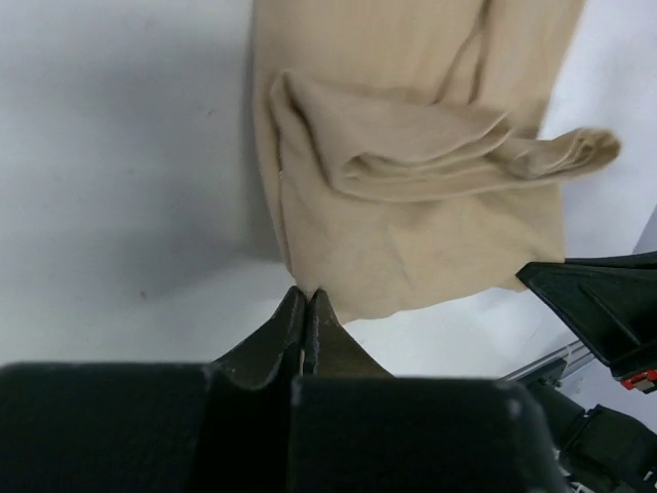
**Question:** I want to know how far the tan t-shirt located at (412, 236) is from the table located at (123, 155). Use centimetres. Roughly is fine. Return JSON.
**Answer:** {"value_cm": 13}

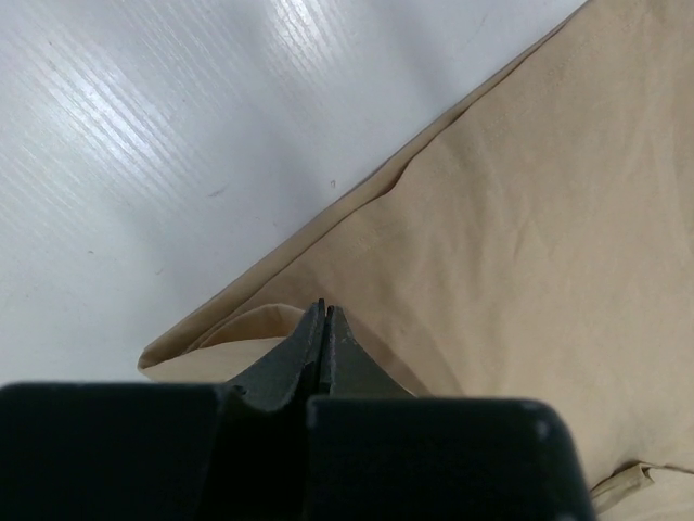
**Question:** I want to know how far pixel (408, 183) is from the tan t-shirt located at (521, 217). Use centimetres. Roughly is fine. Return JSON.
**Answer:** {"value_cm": 7}

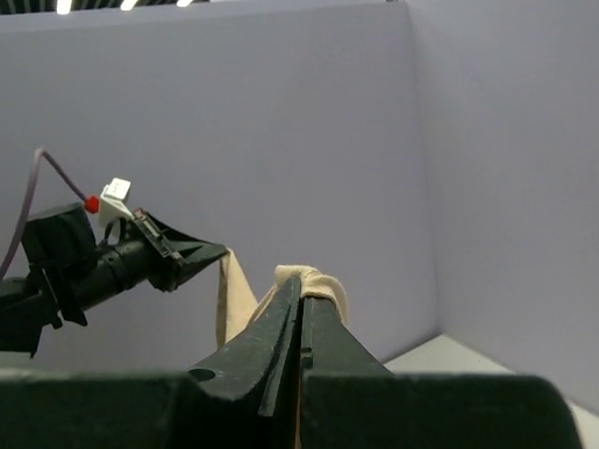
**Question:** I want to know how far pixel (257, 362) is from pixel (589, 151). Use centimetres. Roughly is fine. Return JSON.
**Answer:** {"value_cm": 86}

